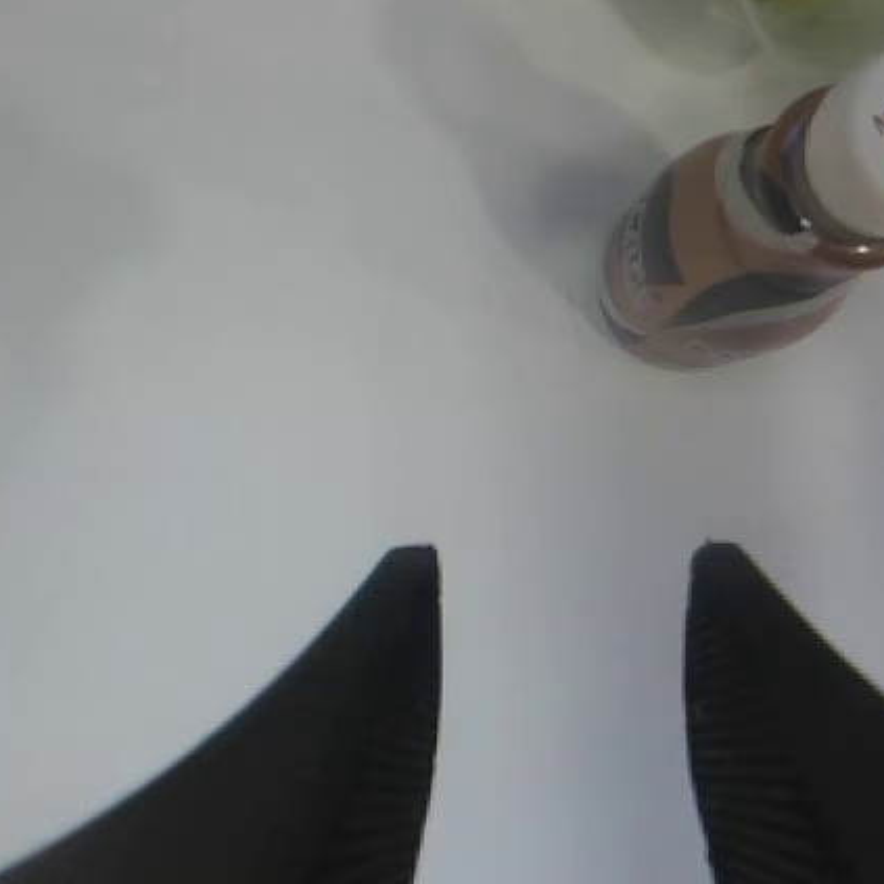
Along the tool's pointing axis, how far past the tip is the bottle? -> 12 cm
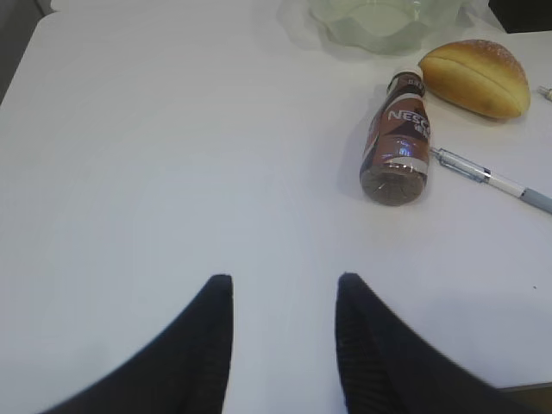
Along the tool's pointing axis, how far past the tip is the bread? -> 34 cm
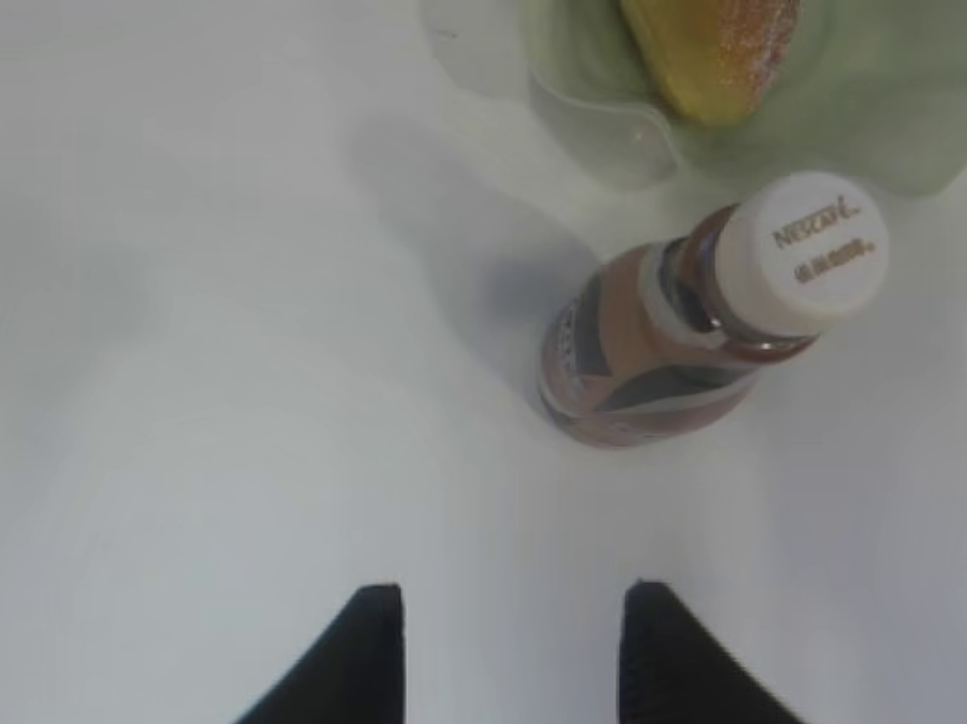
Along the tool's pointing axis, how far past the tip is the bread? -> 24 cm
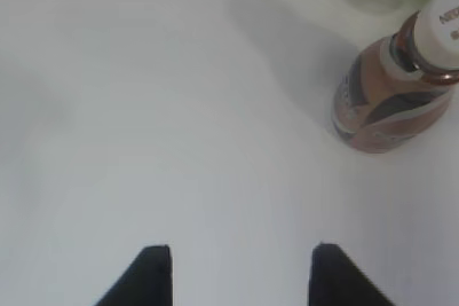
Along the tool's pointing axis, how far past the tip is the bottle? -> 17 cm
